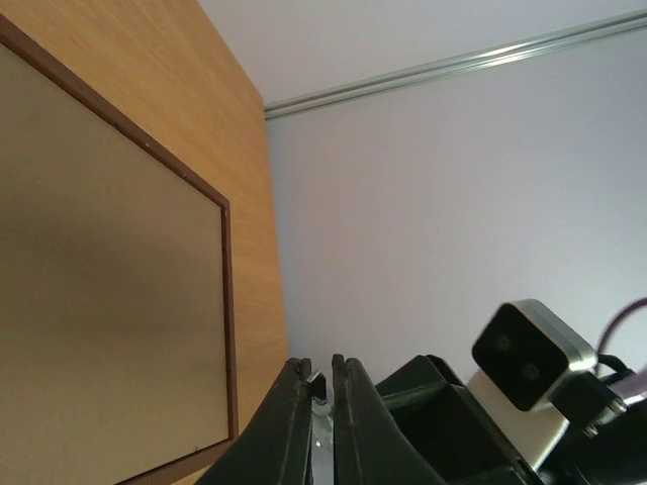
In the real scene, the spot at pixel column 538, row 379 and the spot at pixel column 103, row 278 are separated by 31.9 cm, point to point.
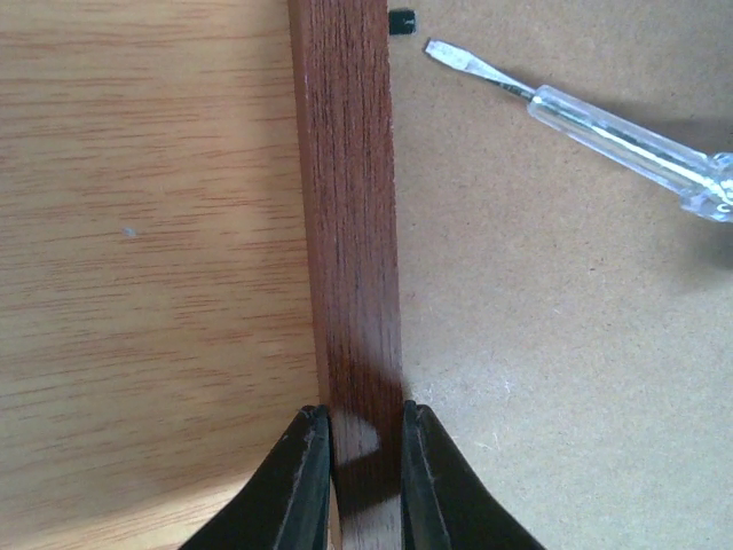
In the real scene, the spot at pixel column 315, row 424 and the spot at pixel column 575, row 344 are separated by 7.2 cm, point to point.
